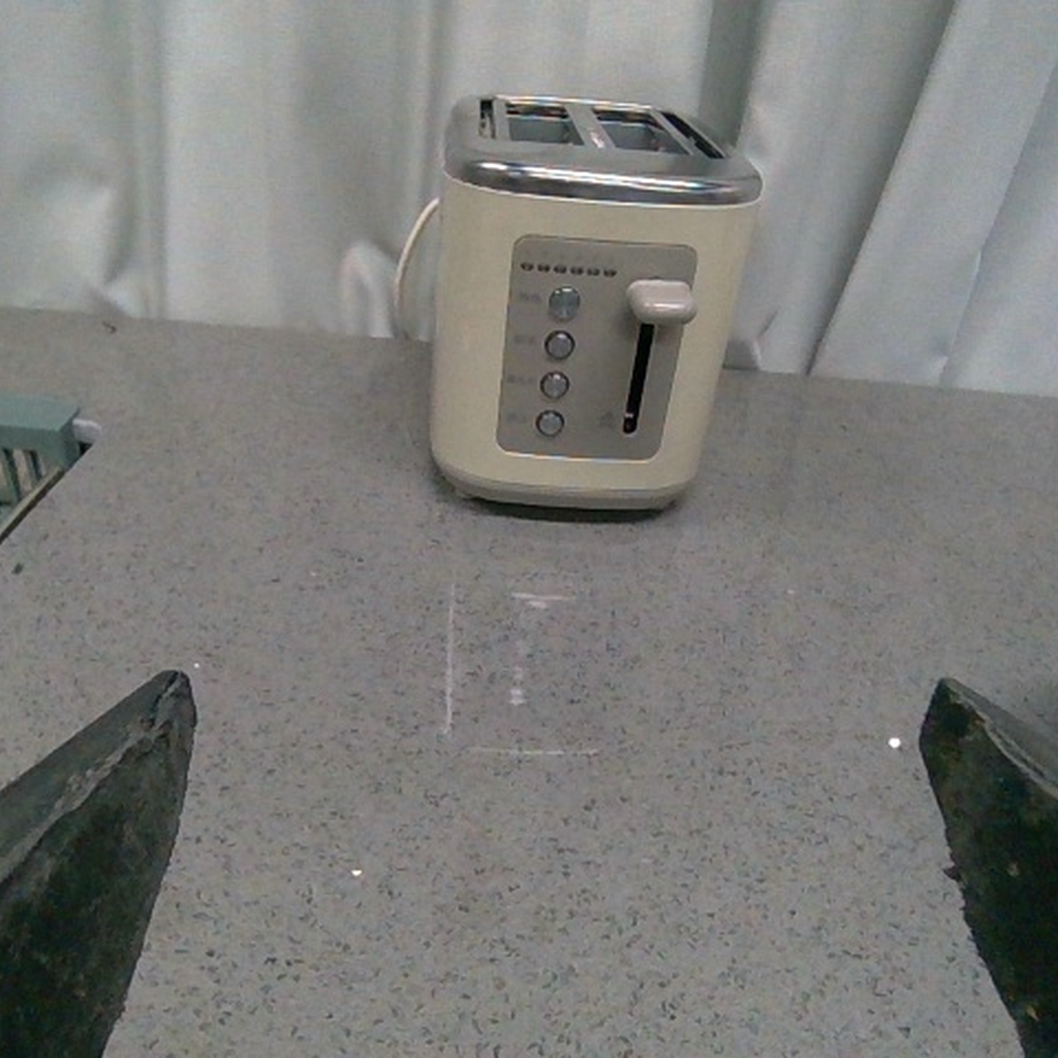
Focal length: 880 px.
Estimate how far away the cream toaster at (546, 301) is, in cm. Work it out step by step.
Physical size ≈ 14.5 cm
Edges: (436, 293), (730, 315)
Size in pixels = √((730 - 436)² + (315 - 293)²) = 295 px
Depth = focal length × physical size / size in pixels = 880 × 14.5 / 295 = 43.3 cm
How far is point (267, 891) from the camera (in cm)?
29.1
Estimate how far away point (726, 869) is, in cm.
30.8
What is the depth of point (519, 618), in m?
0.42
